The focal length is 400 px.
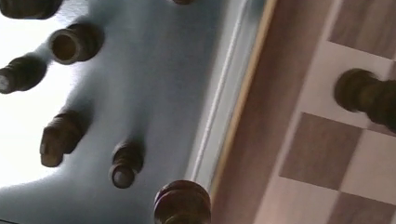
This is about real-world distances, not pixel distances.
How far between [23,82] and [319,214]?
5.72 inches

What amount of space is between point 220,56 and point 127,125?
5.5 cm

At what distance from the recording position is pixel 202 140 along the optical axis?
7.68 inches

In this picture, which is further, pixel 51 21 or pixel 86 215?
pixel 86 215

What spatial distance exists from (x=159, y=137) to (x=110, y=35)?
53mm

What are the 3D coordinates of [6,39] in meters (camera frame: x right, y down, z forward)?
(-0.087, -0.033, 0.179)

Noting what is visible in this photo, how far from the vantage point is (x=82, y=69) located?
0.605 feet

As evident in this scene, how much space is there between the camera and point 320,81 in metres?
0.171

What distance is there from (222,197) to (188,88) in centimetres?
5.3

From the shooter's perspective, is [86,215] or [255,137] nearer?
[255,137]

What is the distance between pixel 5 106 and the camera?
18.6 cm

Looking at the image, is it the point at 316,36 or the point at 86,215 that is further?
the point at 86,215

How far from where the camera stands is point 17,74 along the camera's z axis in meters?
0.163

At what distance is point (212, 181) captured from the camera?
146 mm

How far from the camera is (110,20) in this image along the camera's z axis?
0.592 feet

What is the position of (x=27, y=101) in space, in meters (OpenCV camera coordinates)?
(-0.081, -0.005, 0.186)

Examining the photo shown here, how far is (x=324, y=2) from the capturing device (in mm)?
164

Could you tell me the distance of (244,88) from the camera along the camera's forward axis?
13.8 centimetres

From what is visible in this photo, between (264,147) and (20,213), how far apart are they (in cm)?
12.8

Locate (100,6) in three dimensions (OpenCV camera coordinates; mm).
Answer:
(-44, -46, 179)

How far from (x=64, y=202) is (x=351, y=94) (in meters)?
0.144
